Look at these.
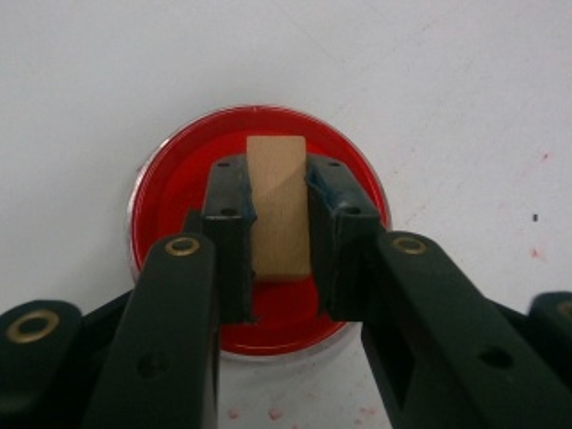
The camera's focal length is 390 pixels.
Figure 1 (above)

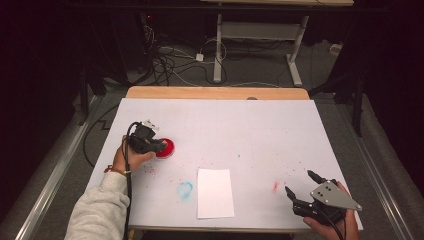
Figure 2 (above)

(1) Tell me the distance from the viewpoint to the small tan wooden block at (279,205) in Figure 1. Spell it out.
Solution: Ten centimetres
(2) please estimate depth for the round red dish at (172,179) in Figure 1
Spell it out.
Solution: Twelve centimetres
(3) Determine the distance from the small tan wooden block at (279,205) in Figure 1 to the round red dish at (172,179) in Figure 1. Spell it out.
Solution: Four centimetres
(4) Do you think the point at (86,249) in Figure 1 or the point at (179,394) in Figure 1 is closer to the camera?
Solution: The point at (179,394) in Figure 1
